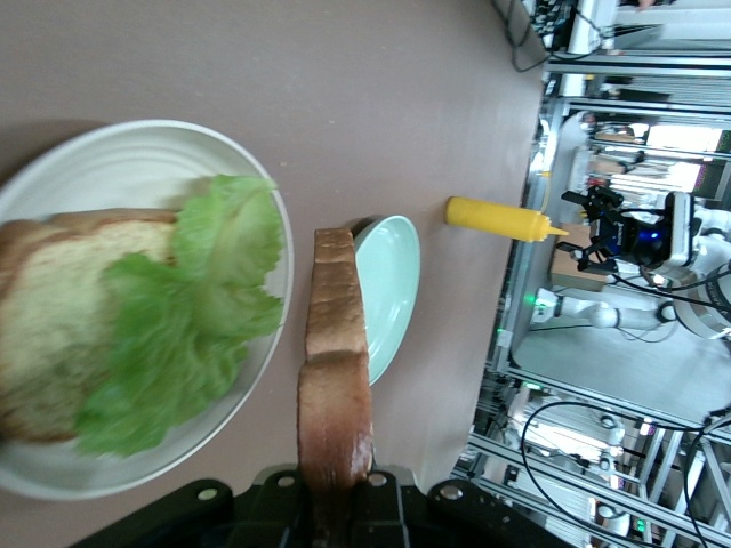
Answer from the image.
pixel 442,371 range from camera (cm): 96
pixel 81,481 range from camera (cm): 23
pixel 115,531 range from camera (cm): 10
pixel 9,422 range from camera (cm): 19
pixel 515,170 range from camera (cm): 116
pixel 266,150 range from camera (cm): 32
